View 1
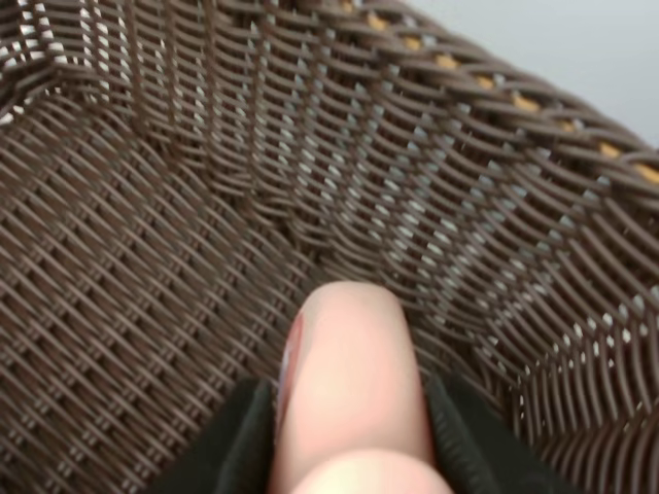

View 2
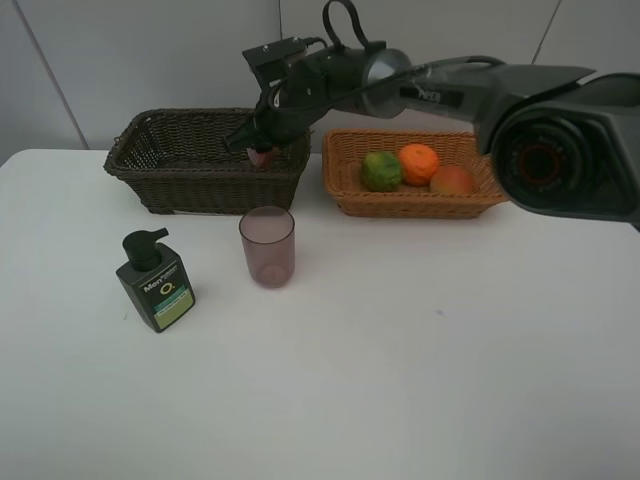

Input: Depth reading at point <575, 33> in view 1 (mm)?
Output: 348 millimeters
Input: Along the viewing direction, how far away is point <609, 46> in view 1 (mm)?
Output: 345 millimeters
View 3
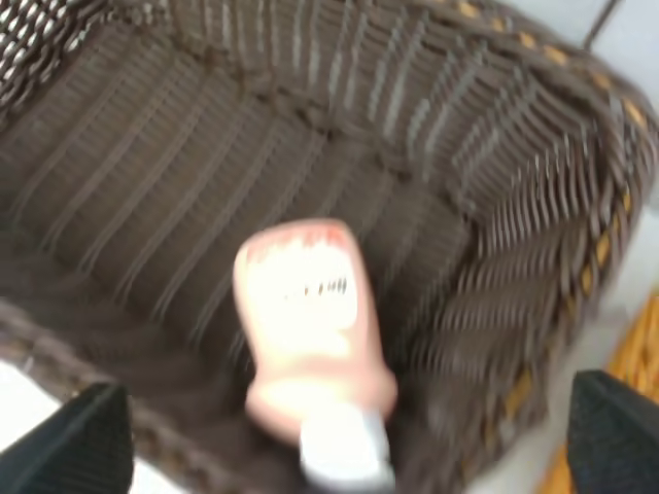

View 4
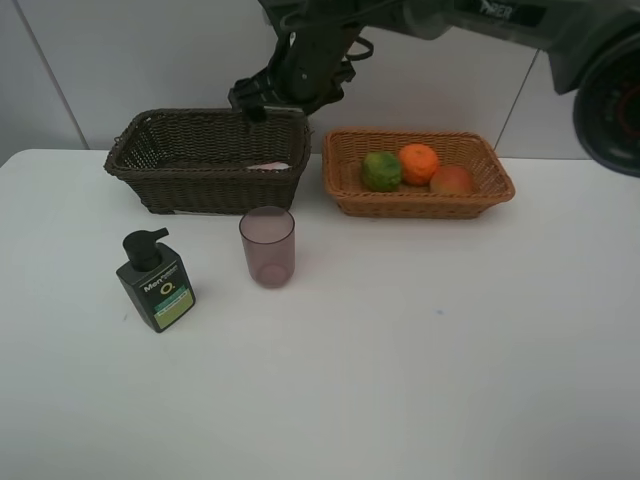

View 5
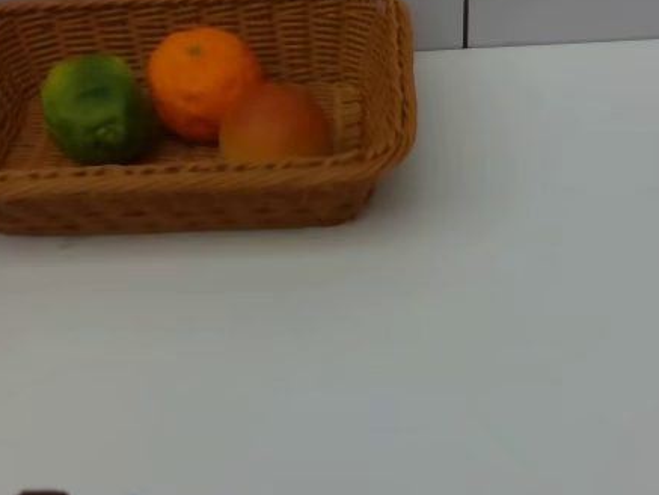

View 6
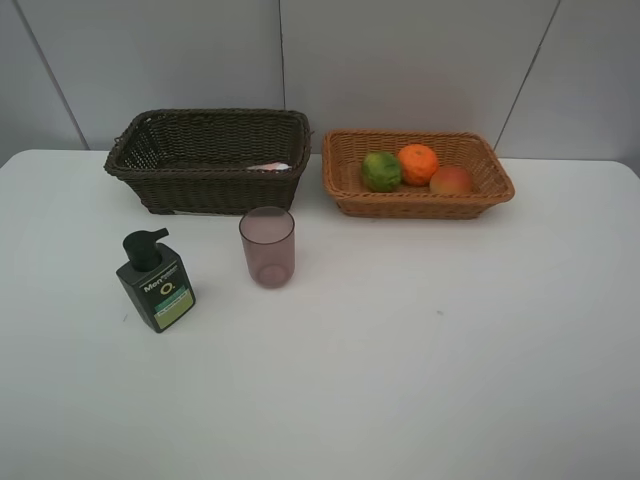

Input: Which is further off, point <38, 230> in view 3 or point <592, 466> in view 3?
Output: point <38, 230> in view 3
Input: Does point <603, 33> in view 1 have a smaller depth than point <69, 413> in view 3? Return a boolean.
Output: false
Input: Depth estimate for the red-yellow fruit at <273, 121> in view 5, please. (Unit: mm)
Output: 526 millimeters
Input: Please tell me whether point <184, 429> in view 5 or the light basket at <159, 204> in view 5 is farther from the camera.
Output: the light basket at <159, 204> in view 5
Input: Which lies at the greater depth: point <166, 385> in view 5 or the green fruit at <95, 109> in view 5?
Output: the green fruit at <95, 109> in view 5
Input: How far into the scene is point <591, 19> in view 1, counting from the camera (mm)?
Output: 353 millimeters
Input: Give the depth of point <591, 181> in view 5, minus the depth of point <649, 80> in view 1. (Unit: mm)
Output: 218 millimeters
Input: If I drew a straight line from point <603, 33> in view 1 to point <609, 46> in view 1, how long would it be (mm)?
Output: 10 millimeters
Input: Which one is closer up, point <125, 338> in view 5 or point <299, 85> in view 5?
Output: point <125, 338> in view 5
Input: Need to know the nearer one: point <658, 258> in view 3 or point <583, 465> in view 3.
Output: point <583, 465> in view 3
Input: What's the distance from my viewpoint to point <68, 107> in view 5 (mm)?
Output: 552 millimeters
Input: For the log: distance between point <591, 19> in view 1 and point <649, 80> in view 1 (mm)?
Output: 49 millimeters
